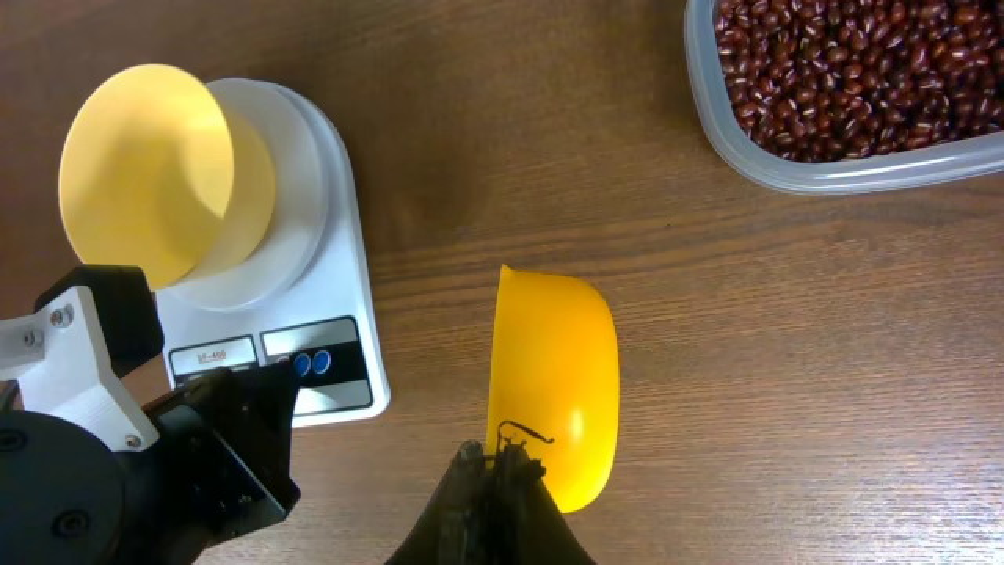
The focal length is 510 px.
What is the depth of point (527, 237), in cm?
29.5
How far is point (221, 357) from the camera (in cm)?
32.5
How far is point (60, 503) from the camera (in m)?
0.117
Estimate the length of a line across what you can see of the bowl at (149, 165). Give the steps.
Actual size ≈ 12.0 cm
Edges: (67, 141), (272, 217)
Size in pixels = √((272 - 67)² + (217 - 141)²) = 219 px
